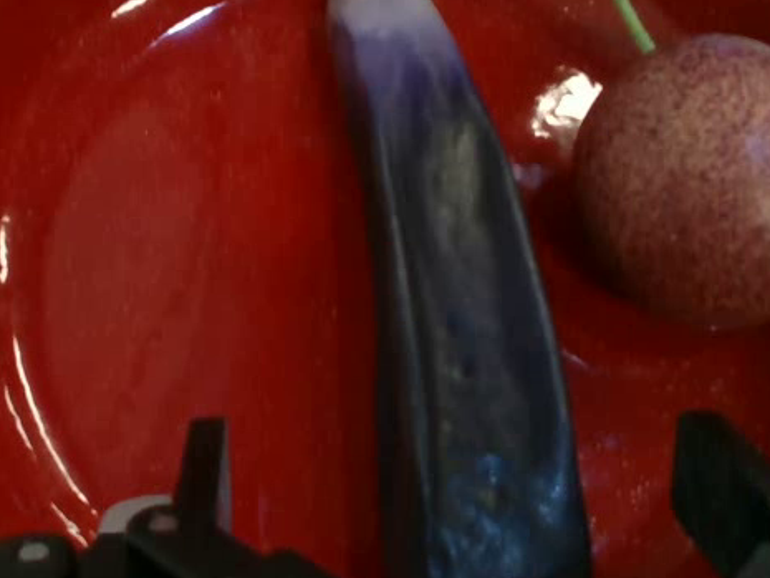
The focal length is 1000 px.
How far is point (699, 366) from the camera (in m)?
0.250
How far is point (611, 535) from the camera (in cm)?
23.9
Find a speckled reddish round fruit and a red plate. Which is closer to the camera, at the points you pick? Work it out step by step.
Speckled reddish round fruit: pixel (689, 181), depth ≈ 21.0 cm
Red plate: pixel (62, 305), depth ≈ 26.1 cm
Compare the depths: 21.0 < 26.1
Closer: speckled reddish round fruit
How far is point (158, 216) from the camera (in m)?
0.270
